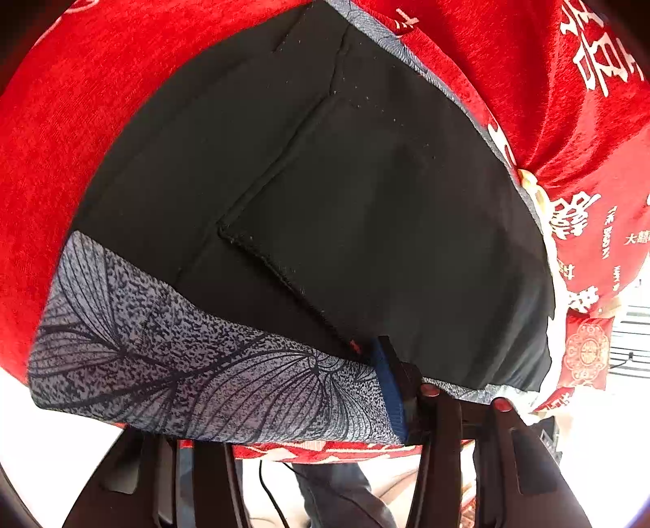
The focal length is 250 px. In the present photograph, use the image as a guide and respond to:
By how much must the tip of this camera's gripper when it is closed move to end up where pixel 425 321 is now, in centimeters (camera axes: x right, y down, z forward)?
(6.8, -0.4, 2.8)

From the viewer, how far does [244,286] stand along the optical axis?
11.4 centimetres

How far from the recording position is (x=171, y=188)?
9.7 centimetres

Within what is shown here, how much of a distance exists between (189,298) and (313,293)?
6.1 centimetres

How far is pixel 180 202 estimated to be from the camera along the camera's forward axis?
0.100 metres

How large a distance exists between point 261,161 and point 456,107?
0.750ft

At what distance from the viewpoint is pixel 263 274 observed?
11.8cm

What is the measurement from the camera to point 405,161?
158 mm

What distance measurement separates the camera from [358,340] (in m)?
0.138

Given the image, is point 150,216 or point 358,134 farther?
point 358,134

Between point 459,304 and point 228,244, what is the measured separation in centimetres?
16.8

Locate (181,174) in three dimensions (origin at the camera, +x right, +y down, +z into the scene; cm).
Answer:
(-6.9, -4.8, 9.9)

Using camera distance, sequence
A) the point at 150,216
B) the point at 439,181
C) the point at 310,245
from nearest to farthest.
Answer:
the point at 150,216 → the point at 310,245 → the point at 439,181

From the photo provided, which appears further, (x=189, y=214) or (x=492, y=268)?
(x=492, y=268)

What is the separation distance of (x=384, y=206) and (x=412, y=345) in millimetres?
91

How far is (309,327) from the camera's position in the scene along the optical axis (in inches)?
5.00

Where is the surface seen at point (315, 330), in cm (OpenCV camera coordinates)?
(-0.5, 2.8, 12.8)

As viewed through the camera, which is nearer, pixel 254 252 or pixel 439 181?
pixel 254 252

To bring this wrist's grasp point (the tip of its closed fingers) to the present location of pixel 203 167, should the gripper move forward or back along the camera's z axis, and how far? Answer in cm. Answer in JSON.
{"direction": "back", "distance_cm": 2.6}

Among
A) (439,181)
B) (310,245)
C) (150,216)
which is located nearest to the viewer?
(150,216)

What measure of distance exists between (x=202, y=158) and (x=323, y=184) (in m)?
0.067

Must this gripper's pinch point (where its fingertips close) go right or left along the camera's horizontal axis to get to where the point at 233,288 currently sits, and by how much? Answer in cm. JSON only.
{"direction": "left", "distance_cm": 4.3}

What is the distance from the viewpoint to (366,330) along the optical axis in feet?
0.459

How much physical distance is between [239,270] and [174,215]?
0.136ft

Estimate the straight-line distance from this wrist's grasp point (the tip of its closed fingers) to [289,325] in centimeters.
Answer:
2.2

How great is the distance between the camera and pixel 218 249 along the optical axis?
0.357 feet

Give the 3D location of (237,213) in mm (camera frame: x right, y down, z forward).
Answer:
(-42, -30, 114)
